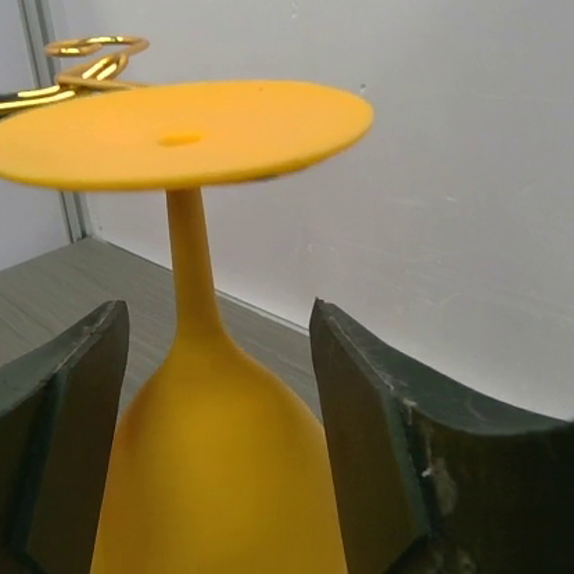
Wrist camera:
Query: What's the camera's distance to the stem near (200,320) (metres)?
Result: The camera is 0.121 m from the stem near (200,320).
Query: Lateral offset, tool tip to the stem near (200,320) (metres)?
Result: Approximately 0.003 m left.
